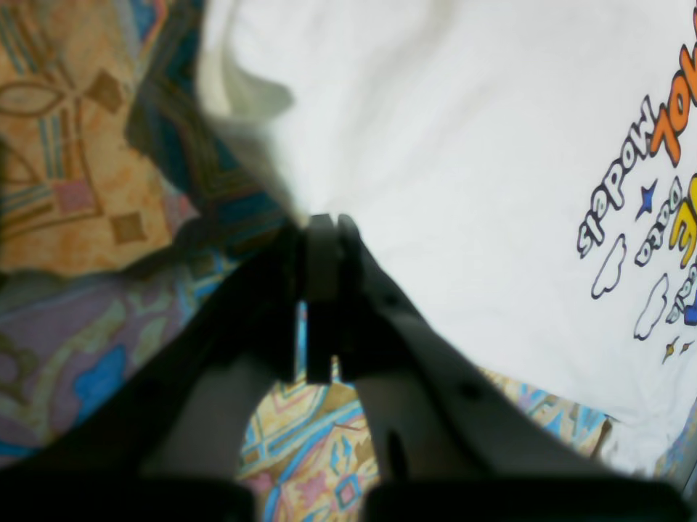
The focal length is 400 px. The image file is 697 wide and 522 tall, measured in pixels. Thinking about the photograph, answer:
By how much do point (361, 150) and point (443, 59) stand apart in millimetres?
46

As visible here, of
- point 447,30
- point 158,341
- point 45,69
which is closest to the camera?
point 45,69

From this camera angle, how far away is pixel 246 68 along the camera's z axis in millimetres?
103

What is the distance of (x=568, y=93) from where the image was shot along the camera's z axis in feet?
0.620

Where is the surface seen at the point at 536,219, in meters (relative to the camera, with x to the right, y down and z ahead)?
(0.089, -0.020, 0.195)

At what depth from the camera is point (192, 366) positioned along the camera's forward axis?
0.067 metres

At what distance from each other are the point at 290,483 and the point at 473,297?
110mm

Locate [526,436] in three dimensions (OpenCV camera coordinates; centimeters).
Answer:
(2.6, 2.6, 5.9)

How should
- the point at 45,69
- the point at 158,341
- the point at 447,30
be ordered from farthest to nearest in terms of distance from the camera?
1. the point at 447,30
2. the point at 158,341
3. the point at 45,69

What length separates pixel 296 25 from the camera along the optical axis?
10.7 cm

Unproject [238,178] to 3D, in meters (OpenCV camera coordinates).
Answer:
(-0.032, -0.024, 0.114)

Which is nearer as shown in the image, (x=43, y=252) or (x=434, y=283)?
(x=43, y=252)

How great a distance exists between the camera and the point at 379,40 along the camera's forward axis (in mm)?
122

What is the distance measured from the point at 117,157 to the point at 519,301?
0.603ft

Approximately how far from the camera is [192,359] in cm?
6.8

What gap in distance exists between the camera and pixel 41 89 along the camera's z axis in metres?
0.083

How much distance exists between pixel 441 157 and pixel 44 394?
0.476 ft

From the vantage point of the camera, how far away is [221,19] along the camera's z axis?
100 millimetres

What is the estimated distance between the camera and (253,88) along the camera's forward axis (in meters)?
0.104

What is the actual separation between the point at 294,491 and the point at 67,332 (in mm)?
110

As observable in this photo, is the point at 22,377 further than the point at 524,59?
No

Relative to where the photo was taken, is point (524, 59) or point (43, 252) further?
point (524, 59)

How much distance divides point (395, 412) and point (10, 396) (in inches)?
3.74
